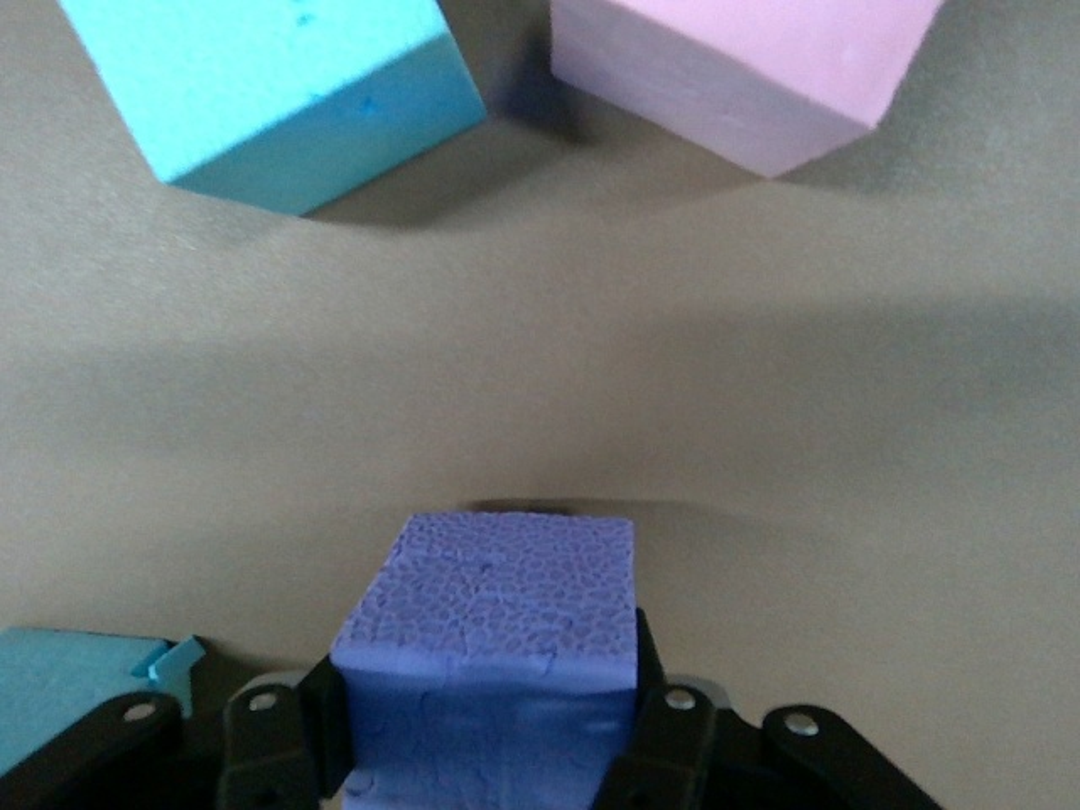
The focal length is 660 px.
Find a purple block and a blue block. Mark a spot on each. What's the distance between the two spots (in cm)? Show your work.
Purple block: pixel (485, 653), depth ≈ 11.4 cm
Blue block: pixel (272, 105), depth ≈ 11.4 cm
Difference in the image plane ≈ 10.3 cm
Depth difference = 11.4 - 11.4 = 0.0 cm
Distance = √(difference in the image plane² + depth difference²) = √(10.3² + 0.0²) = 10.3 cm
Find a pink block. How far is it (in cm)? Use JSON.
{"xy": [770, 83], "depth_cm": 11.4}
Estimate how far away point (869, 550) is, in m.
0.19
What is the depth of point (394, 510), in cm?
19.2
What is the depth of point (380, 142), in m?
0.15
